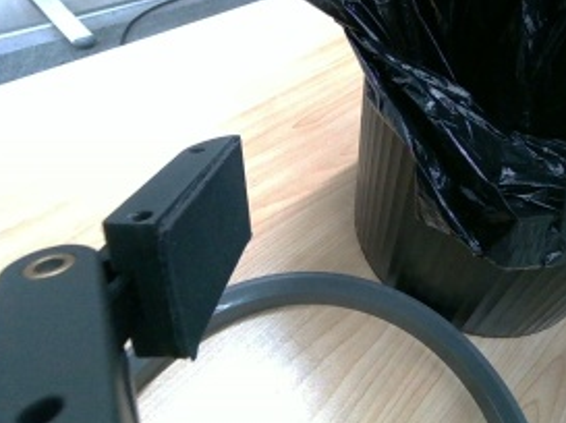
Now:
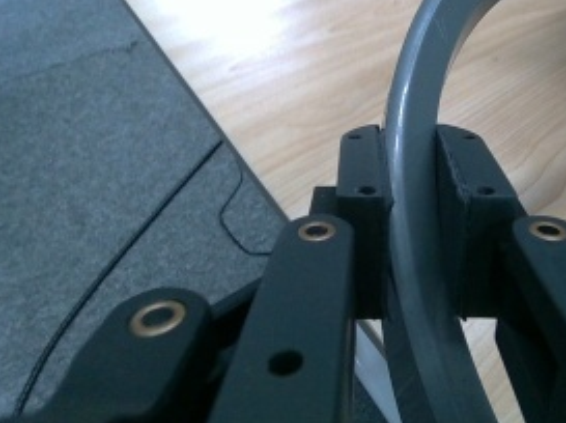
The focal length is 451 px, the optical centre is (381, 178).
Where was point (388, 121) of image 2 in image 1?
moved
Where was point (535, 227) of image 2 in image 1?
on the gripper
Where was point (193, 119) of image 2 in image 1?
hidden
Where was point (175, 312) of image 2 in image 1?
on the gripper
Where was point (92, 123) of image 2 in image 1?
out of view
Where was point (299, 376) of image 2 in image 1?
on the gripper
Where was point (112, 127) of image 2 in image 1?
out of view
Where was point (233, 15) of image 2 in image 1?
out of view
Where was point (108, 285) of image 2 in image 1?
out of view
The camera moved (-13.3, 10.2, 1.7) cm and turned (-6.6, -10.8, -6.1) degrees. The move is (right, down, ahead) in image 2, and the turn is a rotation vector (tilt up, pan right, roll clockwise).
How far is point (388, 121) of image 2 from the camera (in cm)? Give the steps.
Same point in image 1: it moved, so can't triangulate
Estimated depth ~ 10.4 cm
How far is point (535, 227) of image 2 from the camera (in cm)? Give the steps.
Same point in image 1: it moves with the camera, so can't triangulate
Estimated depth ~ 7.6 cm
